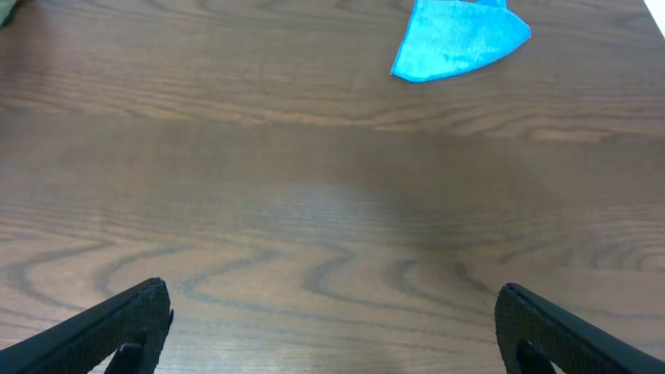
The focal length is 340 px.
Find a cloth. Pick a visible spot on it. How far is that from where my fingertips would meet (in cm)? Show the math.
Where the fingertips would meet: pixel (328, 309), depth ≈ 9.5 cm
Cloth: pixel (464, 34), depth ≈ 51.6 cm
Forward = object depth − fingertip depth = 51.6 − 9.5 = 42.1 cm
Right of the fingertips ≈ 20.9 cm
Down from the fingertips ≈ -26.7 cm
Distance = √(forward² + right² + down²) = √(42.1² + 20.9² + (-26.7)²) = 54.1 cm
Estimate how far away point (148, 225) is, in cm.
40.1
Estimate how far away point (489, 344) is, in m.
0.355
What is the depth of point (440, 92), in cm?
49.9
